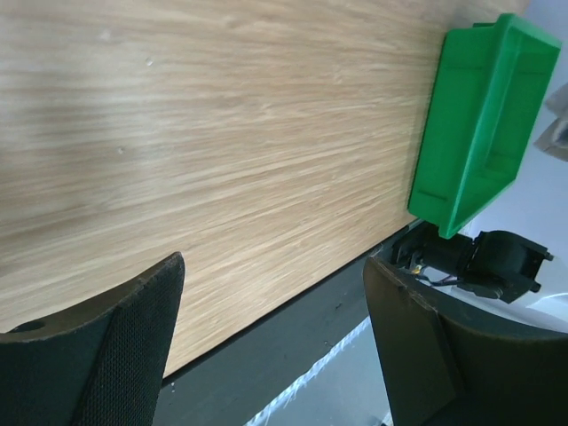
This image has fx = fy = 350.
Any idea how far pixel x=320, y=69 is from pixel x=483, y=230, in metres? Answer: 0.676 metres
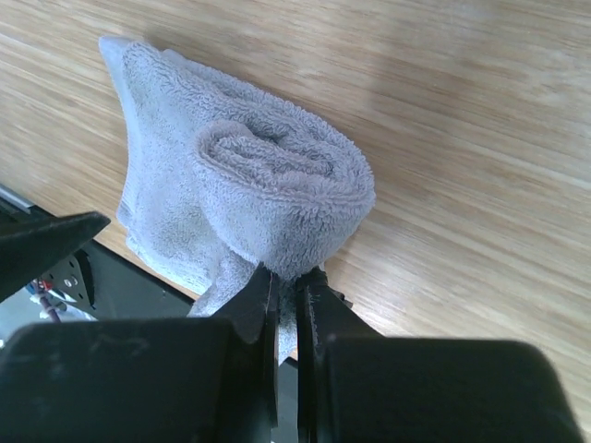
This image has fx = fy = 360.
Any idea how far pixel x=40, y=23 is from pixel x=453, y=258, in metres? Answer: 0.240 metres
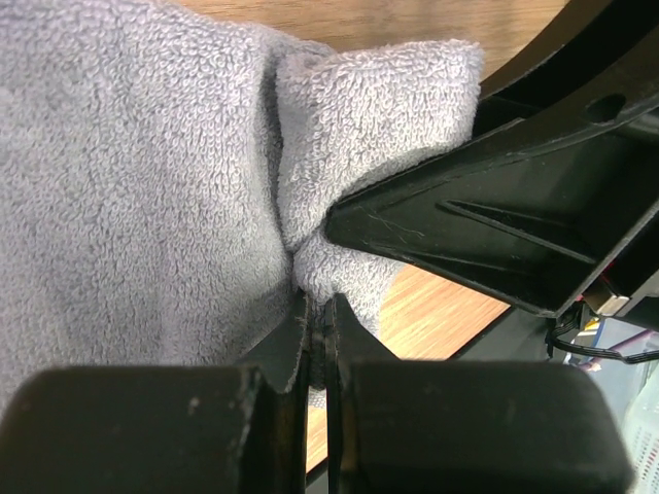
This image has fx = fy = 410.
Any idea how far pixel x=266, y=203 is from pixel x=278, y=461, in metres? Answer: 0.096 metres
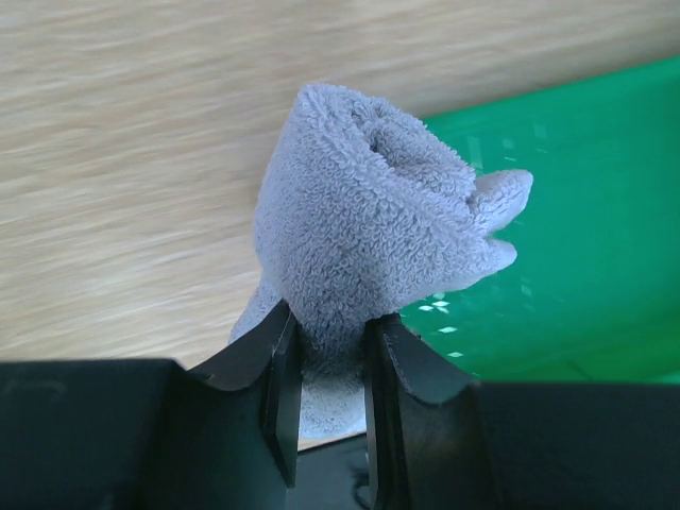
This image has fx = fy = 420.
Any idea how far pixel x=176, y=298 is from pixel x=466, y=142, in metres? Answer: 0.255 metres
